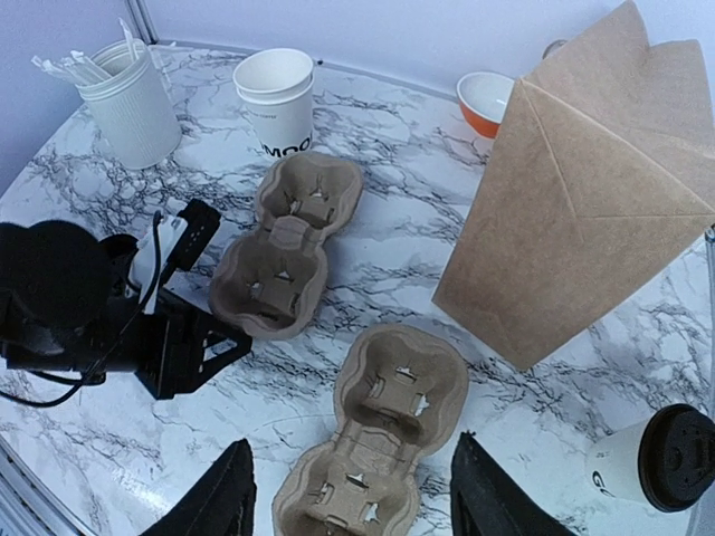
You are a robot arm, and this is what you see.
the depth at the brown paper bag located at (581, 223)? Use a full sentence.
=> From where the picture was taken, the brown paper bag located at (581, 223) is about 18.7 centimeters away.
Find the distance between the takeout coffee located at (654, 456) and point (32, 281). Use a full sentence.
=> The straight-line distance between the takeout coffee located at (654, 456) and point (32, 281) is 40.0 centimeters.
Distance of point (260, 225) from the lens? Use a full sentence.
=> From the lens, point (260, 225) is about 37.4 centimeters away.
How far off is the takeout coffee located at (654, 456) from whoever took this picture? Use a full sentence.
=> In camera coordinates, the takeout coffee located at (654, 456) has a depth of 19.7 centimeters.
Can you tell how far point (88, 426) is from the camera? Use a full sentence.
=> From the lens, point (88, 426) is about 31.8 centimeters away.
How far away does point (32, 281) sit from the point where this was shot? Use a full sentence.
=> Point (32, 281) lies at roughly 13.9 centimeters from the camera.
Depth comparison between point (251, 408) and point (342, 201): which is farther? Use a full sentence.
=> Of point (251, 408) and point (342, 201), the one farther from the camera is point (342, 201).
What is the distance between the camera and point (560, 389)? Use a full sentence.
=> From where the picture was taken, point (560, 389) is about 33.6 centimeters away.
